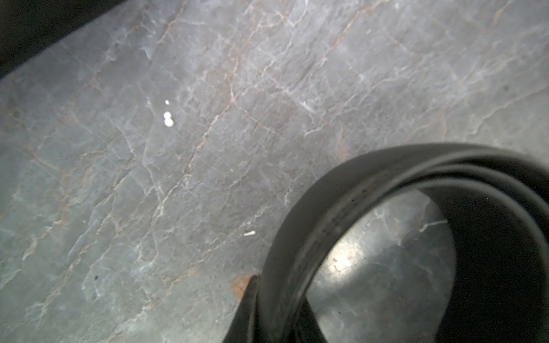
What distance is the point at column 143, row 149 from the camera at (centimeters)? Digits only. 9.3
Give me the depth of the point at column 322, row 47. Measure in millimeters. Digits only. 90
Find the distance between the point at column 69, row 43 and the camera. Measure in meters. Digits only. 0.091
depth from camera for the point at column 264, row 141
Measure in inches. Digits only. 3.6
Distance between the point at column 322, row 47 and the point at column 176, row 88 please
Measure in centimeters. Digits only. 7.1
